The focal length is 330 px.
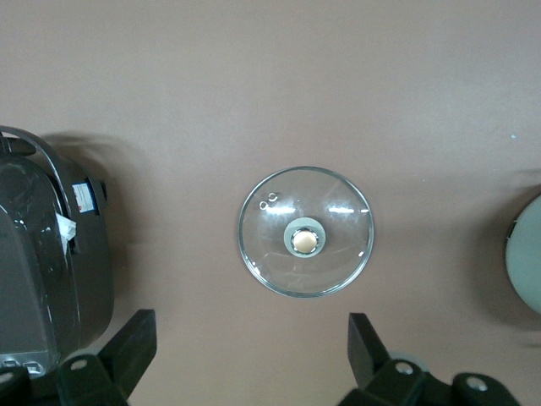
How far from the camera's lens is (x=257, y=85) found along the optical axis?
0.557 meters

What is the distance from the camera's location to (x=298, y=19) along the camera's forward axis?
53.9 centimetres

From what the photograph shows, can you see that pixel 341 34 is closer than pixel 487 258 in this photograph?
Yes

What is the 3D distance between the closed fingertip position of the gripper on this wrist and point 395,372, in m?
0.079

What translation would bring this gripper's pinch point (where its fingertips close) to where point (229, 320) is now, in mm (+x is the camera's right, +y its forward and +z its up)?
(-72, 456, -155)

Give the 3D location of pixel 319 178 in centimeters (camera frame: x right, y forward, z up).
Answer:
(8.2, 57.2, 4.8)

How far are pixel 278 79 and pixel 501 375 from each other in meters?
0.674

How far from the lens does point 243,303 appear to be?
2.014 ft

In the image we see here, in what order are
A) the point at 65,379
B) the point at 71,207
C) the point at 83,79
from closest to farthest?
the point at 65,379
the point at 71,207
the point at 83,79

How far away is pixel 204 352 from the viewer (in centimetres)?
63.2

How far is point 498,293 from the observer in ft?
1.911

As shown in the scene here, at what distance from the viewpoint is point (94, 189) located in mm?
538

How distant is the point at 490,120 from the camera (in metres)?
0.544

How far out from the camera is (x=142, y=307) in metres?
0.627

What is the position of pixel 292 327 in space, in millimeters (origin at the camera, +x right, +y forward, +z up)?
(36, 615, -228)

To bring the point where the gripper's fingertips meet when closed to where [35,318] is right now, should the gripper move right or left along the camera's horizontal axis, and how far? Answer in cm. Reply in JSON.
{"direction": "left", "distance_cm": 31.1}

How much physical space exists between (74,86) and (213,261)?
1.300 feet

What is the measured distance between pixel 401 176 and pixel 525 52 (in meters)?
0.273

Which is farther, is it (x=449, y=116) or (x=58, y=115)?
(x=58, y=115)

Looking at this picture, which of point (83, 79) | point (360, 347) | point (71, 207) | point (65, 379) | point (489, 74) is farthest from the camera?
point (83, 79)

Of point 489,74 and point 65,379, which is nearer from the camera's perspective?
point 65,379

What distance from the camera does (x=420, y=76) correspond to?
0.541 meters

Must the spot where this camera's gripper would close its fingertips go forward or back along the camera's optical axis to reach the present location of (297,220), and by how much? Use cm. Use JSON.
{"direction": "forward", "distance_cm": 39.5}

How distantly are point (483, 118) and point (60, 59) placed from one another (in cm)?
73.5

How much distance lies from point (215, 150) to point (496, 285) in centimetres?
55.4

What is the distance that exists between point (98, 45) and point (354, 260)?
23.08 inches

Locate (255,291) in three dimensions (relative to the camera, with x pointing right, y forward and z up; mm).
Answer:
(-32, 609, -157)
